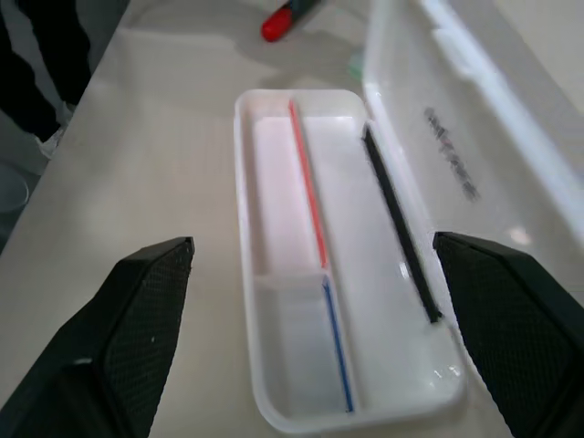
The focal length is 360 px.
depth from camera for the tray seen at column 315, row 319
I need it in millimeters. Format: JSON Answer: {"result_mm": 167}
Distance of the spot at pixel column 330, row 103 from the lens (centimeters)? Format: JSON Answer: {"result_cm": 25.2}
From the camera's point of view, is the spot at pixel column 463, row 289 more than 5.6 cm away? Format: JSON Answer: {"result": true}
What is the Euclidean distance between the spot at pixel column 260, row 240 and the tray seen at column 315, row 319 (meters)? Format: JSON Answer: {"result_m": 0.051}
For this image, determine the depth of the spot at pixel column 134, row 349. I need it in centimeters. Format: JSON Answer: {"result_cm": 6.3}
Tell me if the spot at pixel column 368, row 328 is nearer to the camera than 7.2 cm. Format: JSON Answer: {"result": false}
